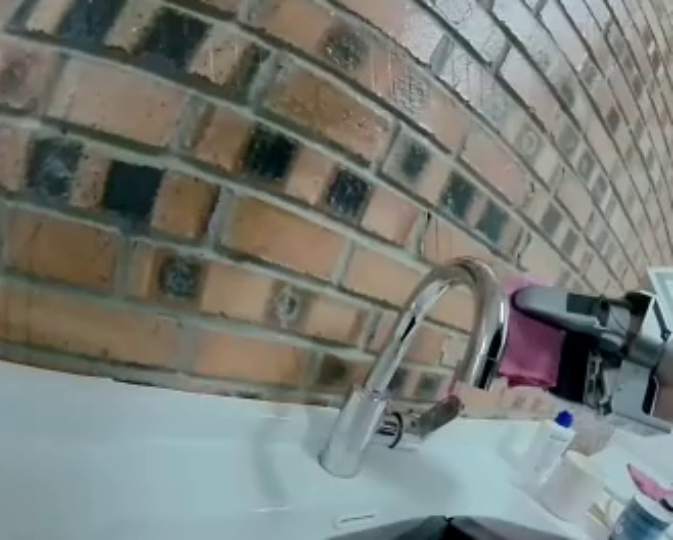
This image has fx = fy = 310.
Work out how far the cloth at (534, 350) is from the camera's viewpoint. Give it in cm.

22

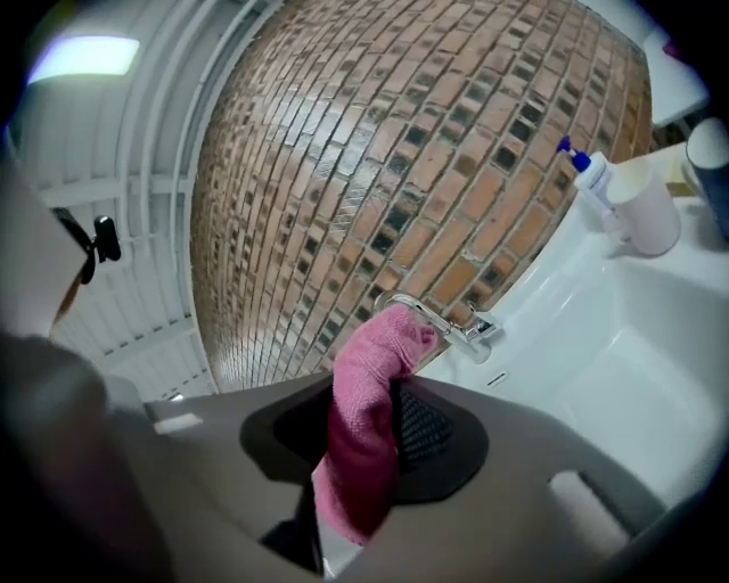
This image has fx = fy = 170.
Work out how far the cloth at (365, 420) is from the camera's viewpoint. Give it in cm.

8

